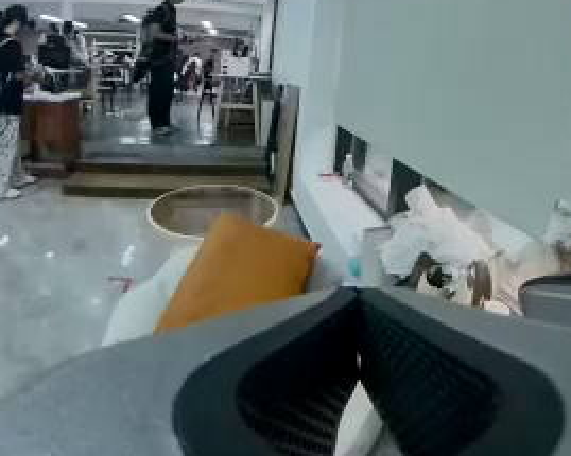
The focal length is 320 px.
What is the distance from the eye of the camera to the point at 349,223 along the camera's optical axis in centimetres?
160.2

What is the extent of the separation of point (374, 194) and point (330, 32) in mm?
1126

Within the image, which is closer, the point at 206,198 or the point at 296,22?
the point at 206,198

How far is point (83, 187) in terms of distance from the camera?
2.688 meters

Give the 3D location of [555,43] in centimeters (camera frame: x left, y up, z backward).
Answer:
(-57.7, 37.1, -45.6)

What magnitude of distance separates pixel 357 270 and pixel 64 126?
3.045 meters

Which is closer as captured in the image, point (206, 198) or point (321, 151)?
point (206, 198)

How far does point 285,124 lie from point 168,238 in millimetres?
1720

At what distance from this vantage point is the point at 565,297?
0.132 m

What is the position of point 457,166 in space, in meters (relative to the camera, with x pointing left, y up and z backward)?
(-0.514, 0.167, -0.865)

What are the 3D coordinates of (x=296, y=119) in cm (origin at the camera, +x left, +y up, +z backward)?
(-6.5, 83.1, -240.9)

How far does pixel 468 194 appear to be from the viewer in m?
0.829

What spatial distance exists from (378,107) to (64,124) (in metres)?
2.947

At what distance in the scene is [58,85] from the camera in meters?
3.321

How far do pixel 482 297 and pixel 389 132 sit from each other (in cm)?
80.4

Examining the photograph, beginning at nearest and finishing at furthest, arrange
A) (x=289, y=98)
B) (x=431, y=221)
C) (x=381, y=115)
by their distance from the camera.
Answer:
1. (x=431, y=221)
2. (x=381, y=115)
3. (x=289, y=98)

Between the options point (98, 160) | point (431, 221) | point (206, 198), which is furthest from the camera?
point (98, 160)

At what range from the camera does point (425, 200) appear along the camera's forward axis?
1.034 meters

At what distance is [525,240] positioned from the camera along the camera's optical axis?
3.006ft

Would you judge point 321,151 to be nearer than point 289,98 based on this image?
Yes

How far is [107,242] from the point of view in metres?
2.128

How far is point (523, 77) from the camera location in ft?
1.851

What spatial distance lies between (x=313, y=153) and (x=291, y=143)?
1.240ft
